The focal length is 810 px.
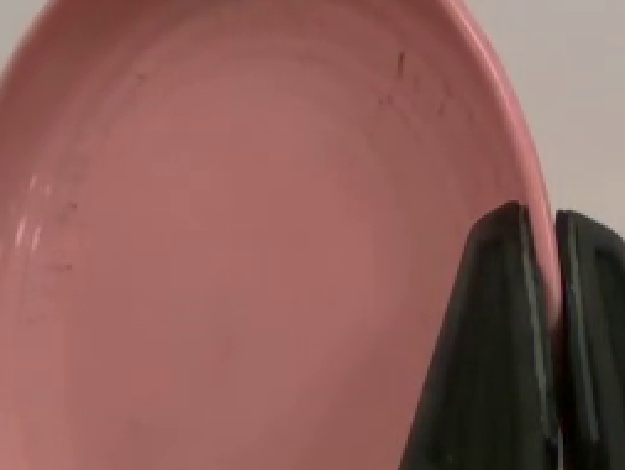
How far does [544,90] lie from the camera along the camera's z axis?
0.424 meters

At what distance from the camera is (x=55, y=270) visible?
20.3 centimetres

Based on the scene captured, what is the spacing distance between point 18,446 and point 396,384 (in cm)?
10.2

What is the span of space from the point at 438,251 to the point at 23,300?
11.3 cm

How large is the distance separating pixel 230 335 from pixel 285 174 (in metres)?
0.035

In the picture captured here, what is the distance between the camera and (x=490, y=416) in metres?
0.083

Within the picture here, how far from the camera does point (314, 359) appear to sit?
0.155m

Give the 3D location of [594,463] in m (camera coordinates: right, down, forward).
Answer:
(0.029, 0.024, 0.080)

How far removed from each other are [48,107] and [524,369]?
0.142m

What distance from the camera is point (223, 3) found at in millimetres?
169

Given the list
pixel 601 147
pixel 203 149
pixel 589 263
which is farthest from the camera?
pixel 601 147

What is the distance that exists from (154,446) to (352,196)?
7.2 cm

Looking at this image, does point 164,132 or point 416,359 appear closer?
point 416,359

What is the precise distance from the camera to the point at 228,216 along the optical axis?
17.4cm

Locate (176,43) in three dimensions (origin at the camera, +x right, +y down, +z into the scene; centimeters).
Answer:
(-2.7, -4.0, 18.0)

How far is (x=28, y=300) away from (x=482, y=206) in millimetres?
122

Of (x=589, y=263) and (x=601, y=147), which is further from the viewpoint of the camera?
(x=601, y=147)

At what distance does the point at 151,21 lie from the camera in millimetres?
181

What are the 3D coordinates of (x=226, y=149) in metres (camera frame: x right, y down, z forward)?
(-0.017, -0.017, 0.174)

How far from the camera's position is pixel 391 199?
144mm

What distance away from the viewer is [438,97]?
13.5 centimetres

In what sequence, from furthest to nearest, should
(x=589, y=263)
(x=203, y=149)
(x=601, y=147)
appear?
(x=601, y=147), (x=203, y=149), (x=589, y=263)
